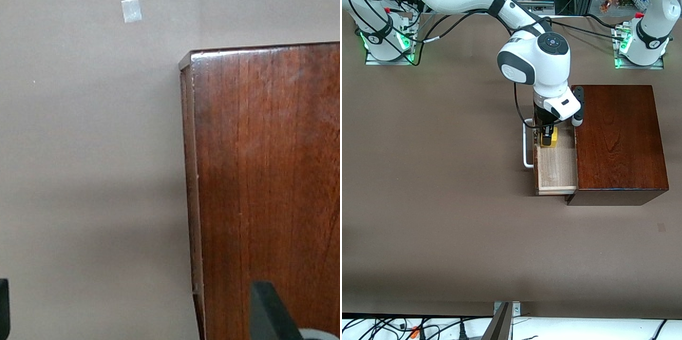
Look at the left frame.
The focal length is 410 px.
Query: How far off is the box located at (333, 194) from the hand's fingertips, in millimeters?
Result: 275
